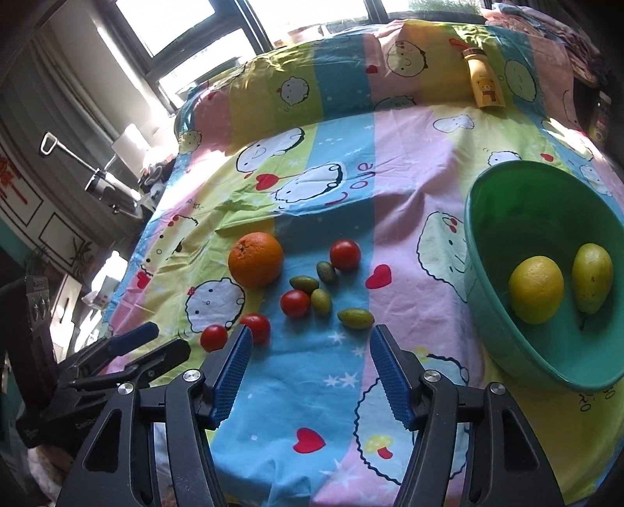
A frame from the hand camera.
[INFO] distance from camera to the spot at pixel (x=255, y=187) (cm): 38.1
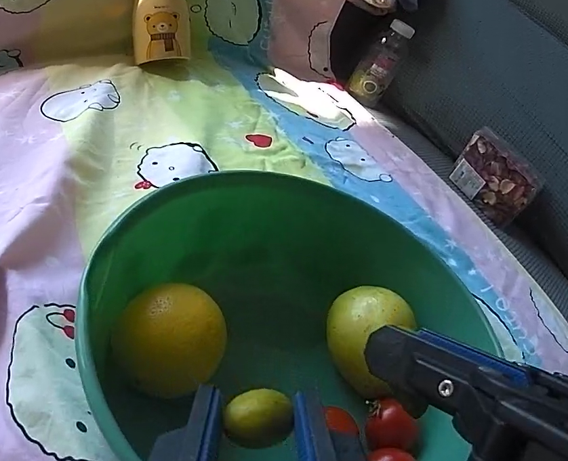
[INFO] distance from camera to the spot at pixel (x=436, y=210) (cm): 48.4
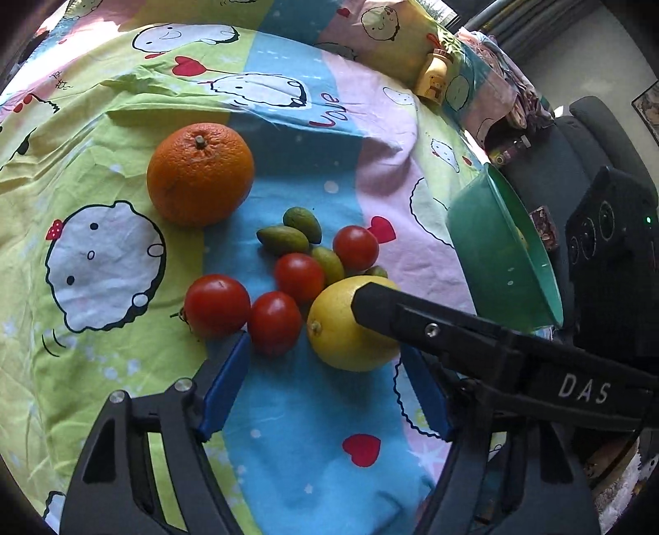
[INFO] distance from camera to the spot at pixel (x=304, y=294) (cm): 13.9
